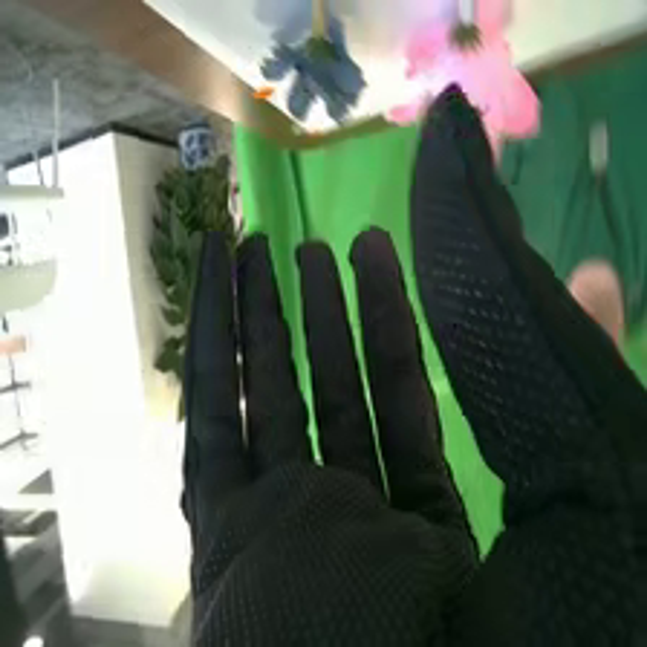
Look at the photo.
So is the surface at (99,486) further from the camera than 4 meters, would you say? no
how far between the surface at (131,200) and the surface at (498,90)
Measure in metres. 2.95 meters
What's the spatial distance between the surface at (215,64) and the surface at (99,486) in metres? 3.20 meters
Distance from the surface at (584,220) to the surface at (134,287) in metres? 2.79 meters
